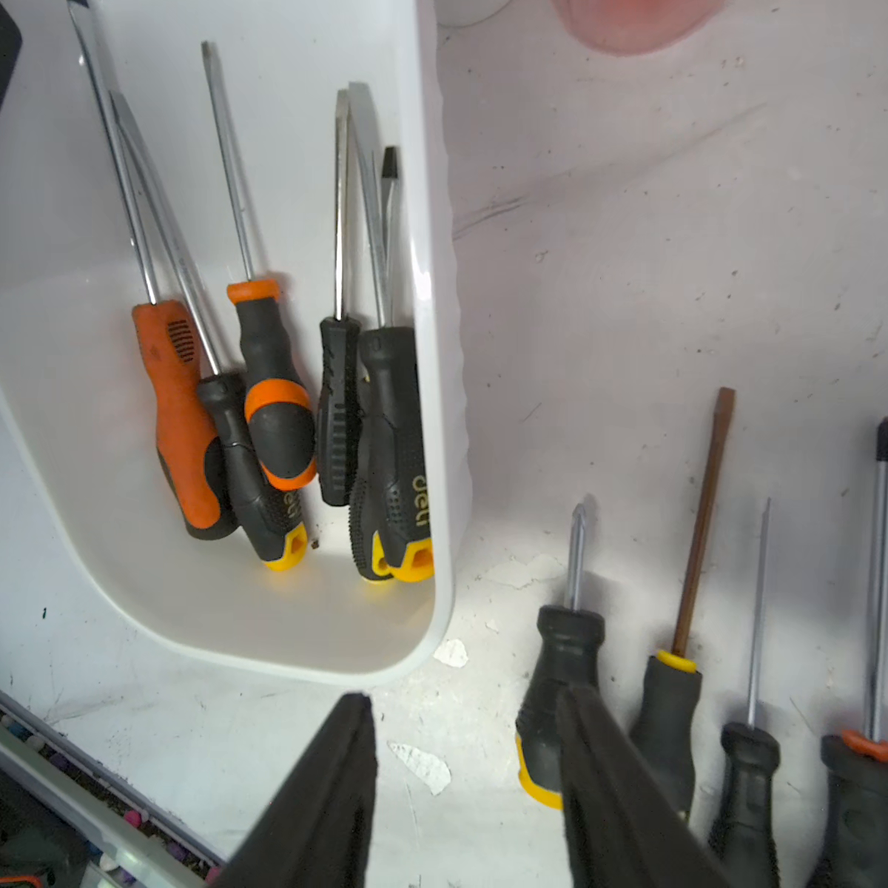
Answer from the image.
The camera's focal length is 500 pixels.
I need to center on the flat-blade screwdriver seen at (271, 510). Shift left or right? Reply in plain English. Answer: Left for the flat-blade screwdriver seen at (271, 510).
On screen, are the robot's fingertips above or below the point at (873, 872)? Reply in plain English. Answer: In the image, the robot's fingertips are above the point at (873, 872).
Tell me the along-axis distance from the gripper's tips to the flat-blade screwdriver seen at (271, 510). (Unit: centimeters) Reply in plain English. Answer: Roughly 11.6 cm ahead of the tips.
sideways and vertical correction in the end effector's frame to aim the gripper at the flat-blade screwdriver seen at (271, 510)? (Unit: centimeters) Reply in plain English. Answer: Move the gripper 8.4 cm to the left and 3.4 cm down.
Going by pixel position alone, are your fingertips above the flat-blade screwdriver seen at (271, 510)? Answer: No.
